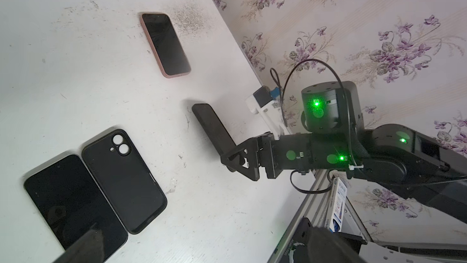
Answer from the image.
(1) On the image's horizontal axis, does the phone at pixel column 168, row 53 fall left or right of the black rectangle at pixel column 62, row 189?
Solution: right
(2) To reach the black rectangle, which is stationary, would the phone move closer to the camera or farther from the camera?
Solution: closer
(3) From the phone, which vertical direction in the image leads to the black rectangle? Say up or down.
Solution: down
